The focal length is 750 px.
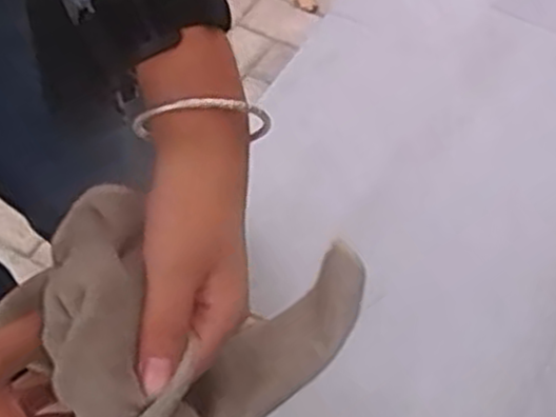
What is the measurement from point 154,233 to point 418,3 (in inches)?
40.74

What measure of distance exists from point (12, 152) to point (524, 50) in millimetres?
700

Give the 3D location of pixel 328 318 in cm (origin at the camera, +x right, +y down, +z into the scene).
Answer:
(3.0, 6.3, 43.9)

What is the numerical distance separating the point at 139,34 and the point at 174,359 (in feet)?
0.477

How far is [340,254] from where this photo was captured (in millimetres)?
444

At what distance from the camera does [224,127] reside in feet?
1.219

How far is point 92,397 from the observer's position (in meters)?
0.342

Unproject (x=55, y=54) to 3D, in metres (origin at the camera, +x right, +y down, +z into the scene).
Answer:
(-0.163, -0.120, 0.642)

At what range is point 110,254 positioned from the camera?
360 millimetres

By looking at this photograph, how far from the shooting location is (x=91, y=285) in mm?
343

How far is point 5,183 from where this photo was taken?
0.731 metres

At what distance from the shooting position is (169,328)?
13.72 inches

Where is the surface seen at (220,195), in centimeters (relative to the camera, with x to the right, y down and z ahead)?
(-2.4, -0.6, 36.8)

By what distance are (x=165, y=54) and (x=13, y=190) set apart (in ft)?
1.335

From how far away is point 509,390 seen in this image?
30.71 inches

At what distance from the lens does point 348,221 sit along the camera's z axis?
1.054 m
